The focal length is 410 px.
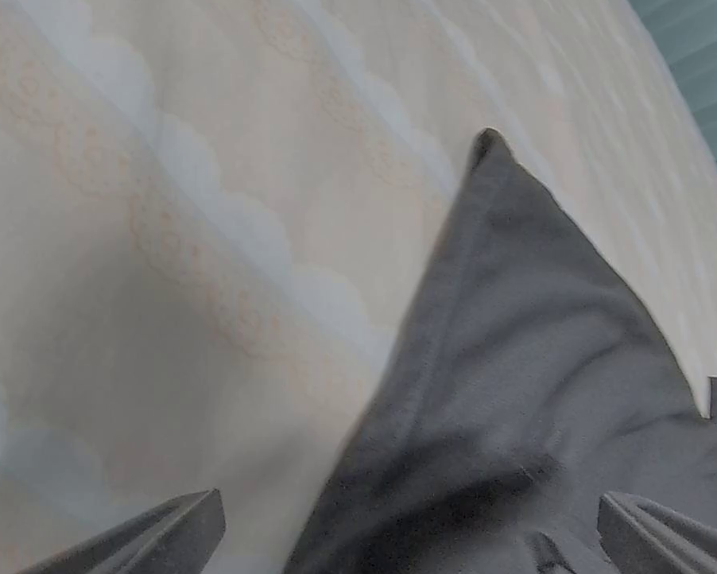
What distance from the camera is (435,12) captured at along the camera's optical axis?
0.19 metres

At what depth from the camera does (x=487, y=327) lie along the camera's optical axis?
0.15 meters

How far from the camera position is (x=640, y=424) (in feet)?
0.69

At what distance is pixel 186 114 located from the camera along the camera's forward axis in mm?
107

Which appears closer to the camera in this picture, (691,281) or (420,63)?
(420,63)

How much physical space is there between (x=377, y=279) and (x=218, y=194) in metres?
0.05

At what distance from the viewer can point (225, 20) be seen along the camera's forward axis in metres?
0.12

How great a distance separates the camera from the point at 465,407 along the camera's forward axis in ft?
0.43

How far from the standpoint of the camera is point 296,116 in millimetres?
127

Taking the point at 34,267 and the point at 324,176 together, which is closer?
the point at 34,267

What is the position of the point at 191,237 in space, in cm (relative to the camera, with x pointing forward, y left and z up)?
(10.2, 4.2, 1.3)

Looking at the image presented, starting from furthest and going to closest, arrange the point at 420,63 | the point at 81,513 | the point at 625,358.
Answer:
the point at 625,358 > the point at 420,63 > the point at 81,513

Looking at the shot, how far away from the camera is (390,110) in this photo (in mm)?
151

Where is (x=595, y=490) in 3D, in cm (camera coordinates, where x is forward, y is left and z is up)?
(17.0, -11.6, -10.1)

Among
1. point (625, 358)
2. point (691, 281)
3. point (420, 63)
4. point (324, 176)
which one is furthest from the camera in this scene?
point (691, 281)

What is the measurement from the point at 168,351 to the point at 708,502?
47.5cm

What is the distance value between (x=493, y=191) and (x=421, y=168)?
35 mm

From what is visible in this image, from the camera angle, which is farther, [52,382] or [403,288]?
[403,288]

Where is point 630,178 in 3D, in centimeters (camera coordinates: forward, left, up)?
(31.0, -23.6, 9.8)

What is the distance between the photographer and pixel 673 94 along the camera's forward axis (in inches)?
27.23

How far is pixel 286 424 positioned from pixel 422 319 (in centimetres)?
5.5

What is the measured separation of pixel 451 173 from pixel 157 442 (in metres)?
0.14

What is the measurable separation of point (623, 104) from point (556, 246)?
0.31 meters
